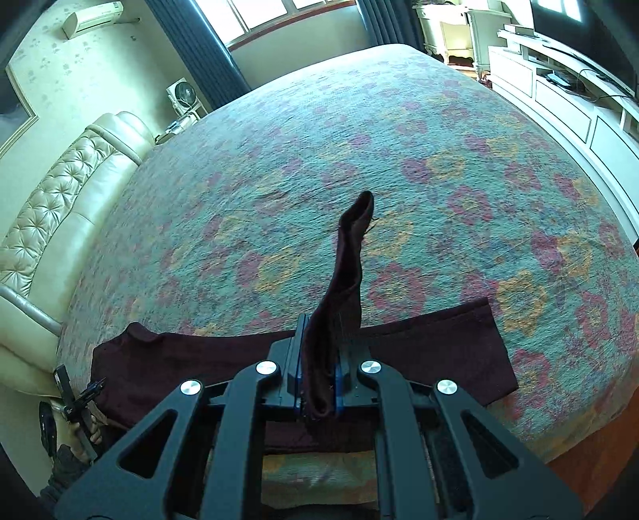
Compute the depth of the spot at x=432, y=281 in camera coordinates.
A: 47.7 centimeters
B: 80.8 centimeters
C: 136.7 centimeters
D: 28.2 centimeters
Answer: D
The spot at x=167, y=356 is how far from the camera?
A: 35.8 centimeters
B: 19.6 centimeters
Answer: A
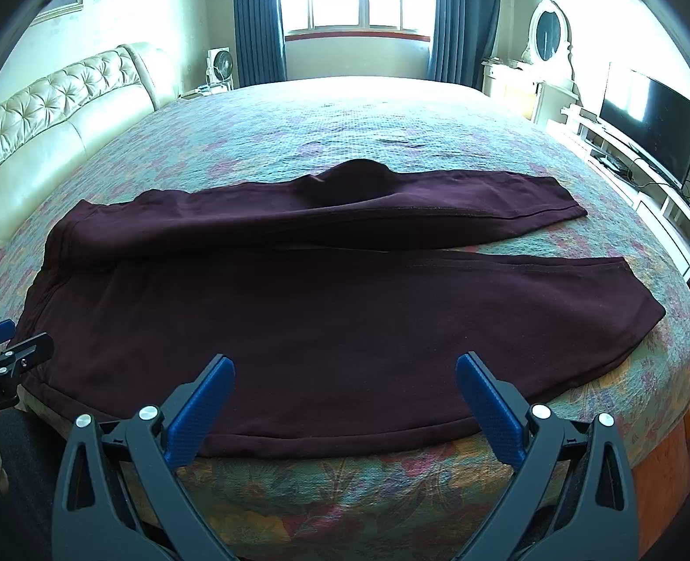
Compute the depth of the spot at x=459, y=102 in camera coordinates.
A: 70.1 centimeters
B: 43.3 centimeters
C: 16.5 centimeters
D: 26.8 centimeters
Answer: A
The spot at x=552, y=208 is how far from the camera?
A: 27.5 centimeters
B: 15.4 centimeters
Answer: A
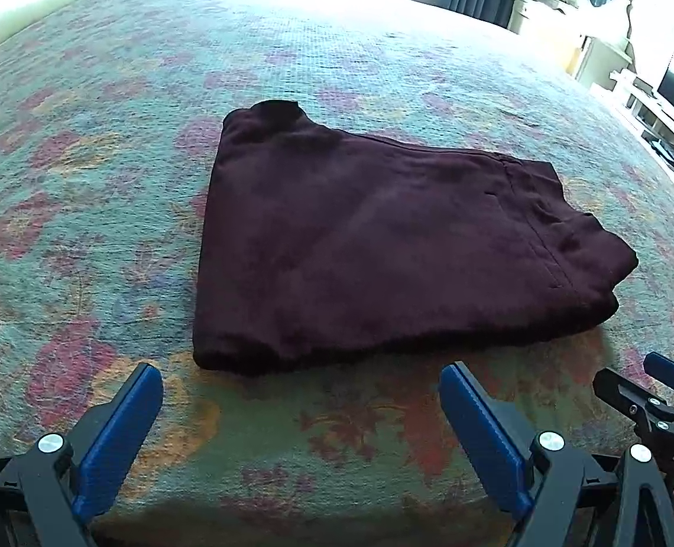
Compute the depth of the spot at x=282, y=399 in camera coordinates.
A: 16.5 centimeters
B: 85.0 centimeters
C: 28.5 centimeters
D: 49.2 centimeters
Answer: A
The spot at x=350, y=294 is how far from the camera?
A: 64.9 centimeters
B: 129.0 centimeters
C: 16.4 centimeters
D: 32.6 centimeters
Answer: C
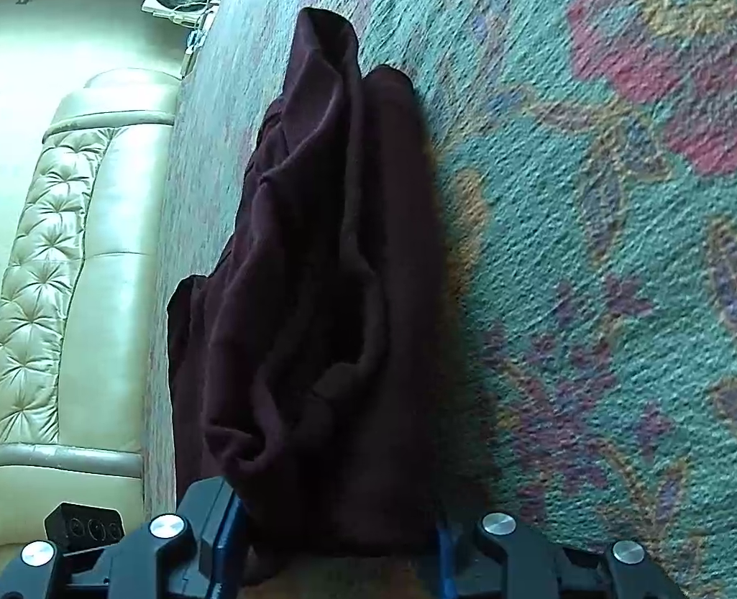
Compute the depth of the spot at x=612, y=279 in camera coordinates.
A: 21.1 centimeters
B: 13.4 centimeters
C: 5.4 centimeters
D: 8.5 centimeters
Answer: D
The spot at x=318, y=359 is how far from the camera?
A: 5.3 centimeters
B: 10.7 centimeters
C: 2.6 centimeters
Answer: B
